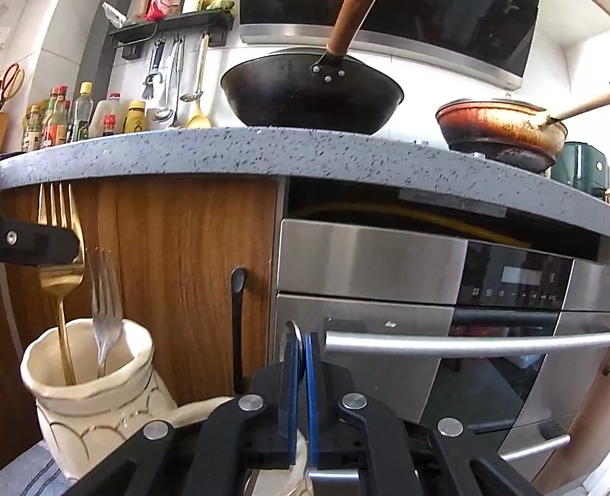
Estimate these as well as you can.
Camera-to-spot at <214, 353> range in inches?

12.8

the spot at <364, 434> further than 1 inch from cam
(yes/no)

yes

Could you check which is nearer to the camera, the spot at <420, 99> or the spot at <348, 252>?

spot at <348, 252>

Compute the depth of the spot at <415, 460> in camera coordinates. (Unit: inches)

2.3

